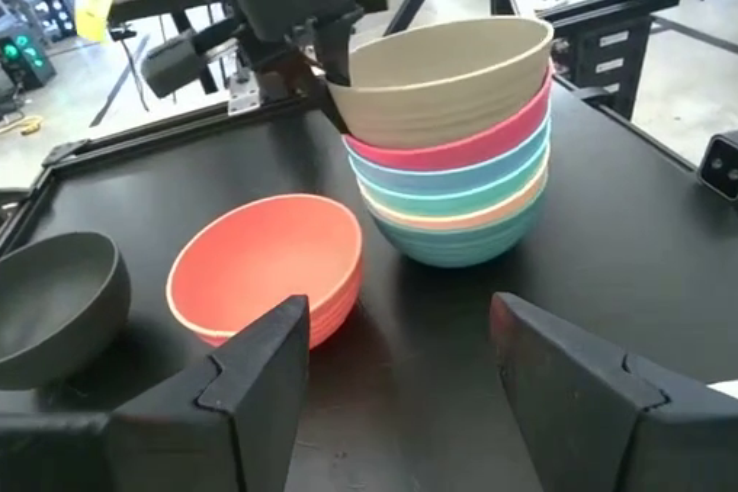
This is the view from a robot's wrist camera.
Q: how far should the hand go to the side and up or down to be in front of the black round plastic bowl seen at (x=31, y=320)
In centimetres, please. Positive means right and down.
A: (-30.7, 15.8)
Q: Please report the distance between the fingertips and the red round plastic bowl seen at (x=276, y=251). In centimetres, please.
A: 32.0
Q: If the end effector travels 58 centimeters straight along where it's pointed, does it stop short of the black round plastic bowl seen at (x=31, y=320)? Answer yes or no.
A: no
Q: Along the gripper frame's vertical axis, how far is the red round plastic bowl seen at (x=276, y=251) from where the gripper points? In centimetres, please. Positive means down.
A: 10.0
